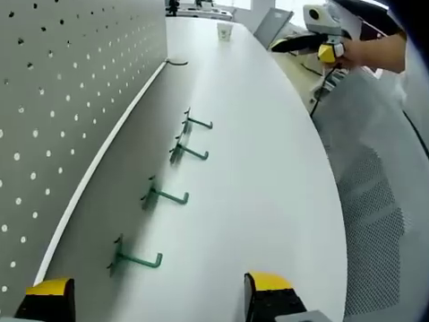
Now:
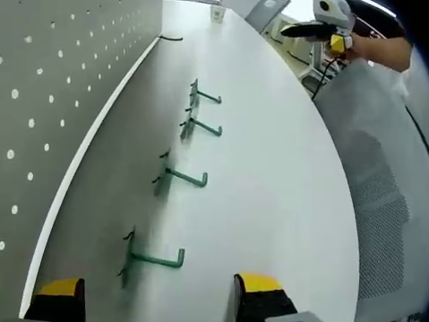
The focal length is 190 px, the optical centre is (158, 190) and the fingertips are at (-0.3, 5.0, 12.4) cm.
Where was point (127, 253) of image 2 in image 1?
[115, 252]
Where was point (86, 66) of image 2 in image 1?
[91, 103]
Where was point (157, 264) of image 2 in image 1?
[139, 263]
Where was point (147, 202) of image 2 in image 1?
[135, 214]
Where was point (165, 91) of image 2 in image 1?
[163, 118]
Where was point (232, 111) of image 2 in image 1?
[224, 134]
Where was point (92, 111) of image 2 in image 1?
[98, 141]
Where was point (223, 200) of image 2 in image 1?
[202, 215]
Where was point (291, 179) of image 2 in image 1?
[274, 196]
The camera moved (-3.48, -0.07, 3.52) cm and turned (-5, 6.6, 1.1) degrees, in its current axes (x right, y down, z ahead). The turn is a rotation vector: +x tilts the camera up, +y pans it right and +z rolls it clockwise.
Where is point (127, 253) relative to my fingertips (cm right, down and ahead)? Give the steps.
Match in image 1: (115, 252)
Lens distortion: small
Corrected for the turn = (115, 252) rotated by (5, -6.6, -1.1) degrees = (94, 237)
Shift in x = 94 - 127 = -33 px
Pixels from centre = 94 - 158 = -64 px
Depth = (focal length * move right - pixels from centre * move ahead) / shift = (190 * (-3.48) - (-64) * 3.52) / (-33) = (-661.2 - (-225.28)) / (-33) = -435.92 / (-33) = 13.2 cm
Right of the camera = (x - centre x) * depth / focal length = (127 - 158) * 13.2 / 190 = -2.2 cm
Down from the camera = (y - centre y) * depth / focal length = (253 - 190) * 13.2 / 190 = 4.4 cm
Offset = (right, down, depth) - fingertips = (-2.2, 4.4, 13.2) - (-0.3, 5.0, 12.4) = (-1.9, -0.6, 0.8) cm
Would closing now pinch that exact spot? maybe
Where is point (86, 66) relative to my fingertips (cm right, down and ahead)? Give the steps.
Match in image 1: (91, 103)
Lens distortion: too large to triangulate
Estimated depth ≈ 13.8 cm
Right of the camera ≈ -6.6 cm
Down from the camera ≈ -11.4 cm
Offset = (right, down, depth) - fingertips = (-6.6, -11.4, 13.8) - (-0.3, 5.0, 12.4) = (-6.3, -16.4, 1.4) cm
Would closing now pinch that exact spot? no
